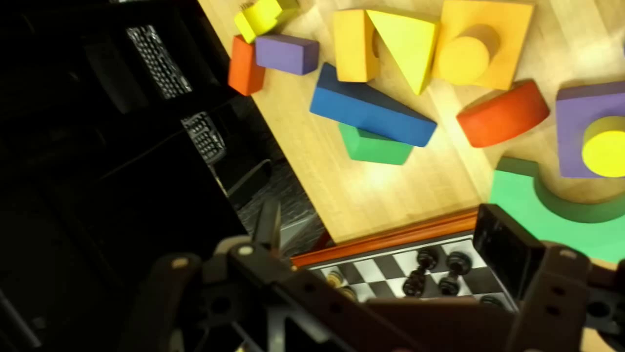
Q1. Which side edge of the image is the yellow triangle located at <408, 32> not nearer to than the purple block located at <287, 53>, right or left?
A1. Left.

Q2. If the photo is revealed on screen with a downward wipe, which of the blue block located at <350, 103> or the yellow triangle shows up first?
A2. The yellow triangle.

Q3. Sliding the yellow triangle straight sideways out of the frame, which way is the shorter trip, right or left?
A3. Right.

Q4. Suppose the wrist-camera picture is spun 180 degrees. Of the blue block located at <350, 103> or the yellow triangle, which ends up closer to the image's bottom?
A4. The yellow triangle.

